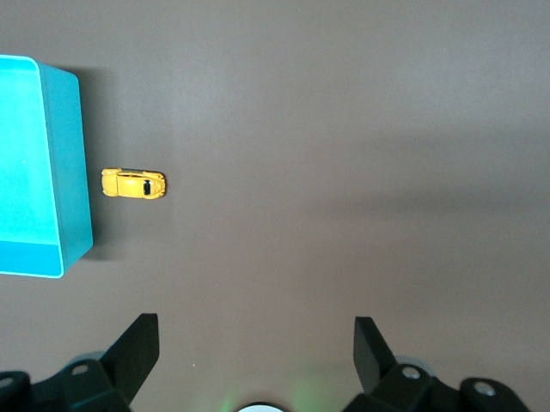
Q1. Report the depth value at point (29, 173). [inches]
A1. 22.8 inches.

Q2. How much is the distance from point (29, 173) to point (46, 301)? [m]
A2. 0.253 meters.

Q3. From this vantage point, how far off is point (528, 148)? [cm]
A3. 53.0 centimeters.

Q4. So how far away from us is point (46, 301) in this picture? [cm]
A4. 64.5 centimeters.

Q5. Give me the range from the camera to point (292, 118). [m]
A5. 0.533 meters.

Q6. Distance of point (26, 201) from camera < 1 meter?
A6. Yep.

